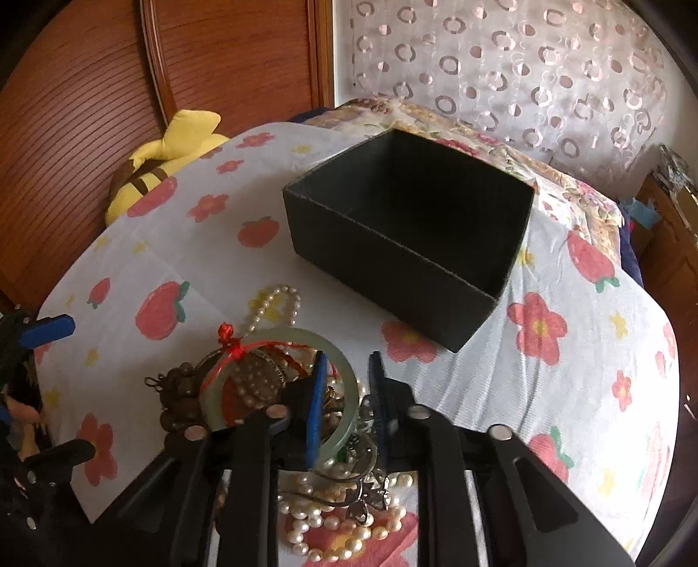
| depth reading for the spot at pixel [499, 410] (inches) | 5 |
| measured distance the spot at pixel [275, 212] to the spot at pixel [466, 384] (inches) | 8 |
| real distance the spot at pixel [468, 185] to the spot at pixel [306, 381] (inches) | 7 |
| depth at the spot at pixel [468, 185] (inches) | 7 |
| the spot at pixel [462, 365] z distance from camera (inches) | 6 |
| deeper of the spot at pixel [306, 381] and the spot at pixel [245, 119] | spot at pixel [245, 119] |
| the spot at pixel [275, 212]/the spot at pixel [466, 384] closer to camera | spot at pixel [466, 384] |
